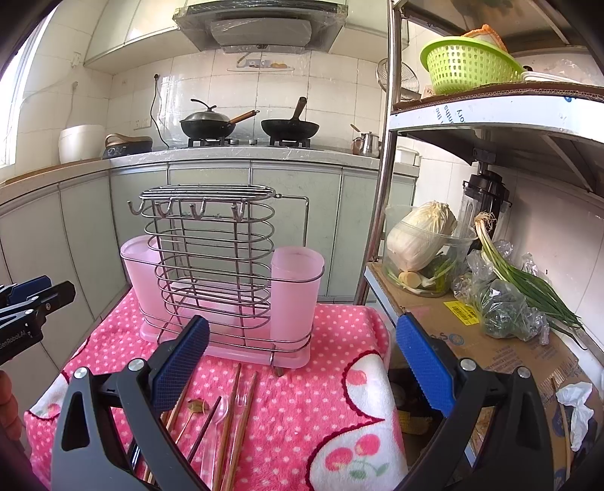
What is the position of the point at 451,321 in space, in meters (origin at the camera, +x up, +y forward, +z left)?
(-0.139, 0.367, -0.285)

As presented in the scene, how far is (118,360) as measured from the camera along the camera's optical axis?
0.804 feet

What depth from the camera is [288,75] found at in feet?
3.983

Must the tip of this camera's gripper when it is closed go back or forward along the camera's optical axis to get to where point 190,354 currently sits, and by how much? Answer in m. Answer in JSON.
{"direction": "back", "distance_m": 0.041}

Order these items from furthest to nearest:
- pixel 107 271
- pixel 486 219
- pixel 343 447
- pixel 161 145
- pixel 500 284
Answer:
1. pixel 161 145
2. pixel 107 271
3. pixel 486 219
4. pixel 500 284
5. pixel 343 447

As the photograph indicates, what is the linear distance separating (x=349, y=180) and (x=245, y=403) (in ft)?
3.071

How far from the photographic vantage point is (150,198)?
0.198m

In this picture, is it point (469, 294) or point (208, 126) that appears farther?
point (208, 126)

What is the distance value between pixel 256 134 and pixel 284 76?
450mm

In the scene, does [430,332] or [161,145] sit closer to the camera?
[430,332]

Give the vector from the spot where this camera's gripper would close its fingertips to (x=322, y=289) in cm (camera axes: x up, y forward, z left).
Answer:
(-17.3, 107.3, -9.8)

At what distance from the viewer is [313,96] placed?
128.7 cm

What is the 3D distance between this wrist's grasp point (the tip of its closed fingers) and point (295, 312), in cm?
13.6

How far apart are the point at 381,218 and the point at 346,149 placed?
41.95 inches

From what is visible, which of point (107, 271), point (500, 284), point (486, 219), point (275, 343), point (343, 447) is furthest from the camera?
point (107, 271)

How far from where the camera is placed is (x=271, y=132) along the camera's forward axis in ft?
3.579

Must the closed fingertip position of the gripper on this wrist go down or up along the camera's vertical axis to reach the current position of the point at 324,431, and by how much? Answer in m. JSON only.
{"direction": "down", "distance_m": 0.178}

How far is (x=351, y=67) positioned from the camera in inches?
47.61

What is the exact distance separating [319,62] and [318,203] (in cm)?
106.6

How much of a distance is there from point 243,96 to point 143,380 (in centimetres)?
161.3

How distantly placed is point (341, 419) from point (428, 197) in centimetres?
96.9

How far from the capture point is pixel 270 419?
0.223m

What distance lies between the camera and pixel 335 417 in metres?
0.230

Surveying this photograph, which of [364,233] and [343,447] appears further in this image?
[364,233]

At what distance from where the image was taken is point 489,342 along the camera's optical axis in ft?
0.955

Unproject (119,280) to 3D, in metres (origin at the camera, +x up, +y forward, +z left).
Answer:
(-0.179, 1.009, 1.042)

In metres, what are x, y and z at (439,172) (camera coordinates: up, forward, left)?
(0.324, 0.818, -0.574)
